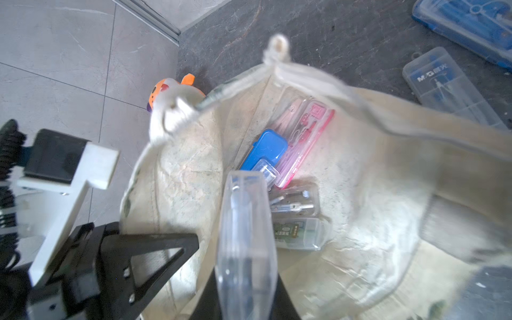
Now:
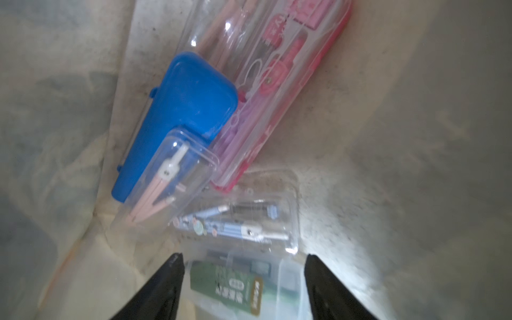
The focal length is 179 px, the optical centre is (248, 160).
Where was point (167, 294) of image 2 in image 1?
on the gripper
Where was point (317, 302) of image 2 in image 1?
on the gripper
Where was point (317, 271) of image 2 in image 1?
on the gripper
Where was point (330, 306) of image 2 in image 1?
on the gripper
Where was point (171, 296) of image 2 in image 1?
on the gripper
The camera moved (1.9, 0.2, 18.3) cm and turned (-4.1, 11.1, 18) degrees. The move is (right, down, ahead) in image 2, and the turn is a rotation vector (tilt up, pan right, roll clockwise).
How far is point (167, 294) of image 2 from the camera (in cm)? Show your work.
In image 1: it moves with the camera, so can't triangulate
Depth ≈ 7.5 cm
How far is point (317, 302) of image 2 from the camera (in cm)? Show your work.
In image 1: it moves with the camera, so can't triangulate
Depth ≈ 8.2 cm
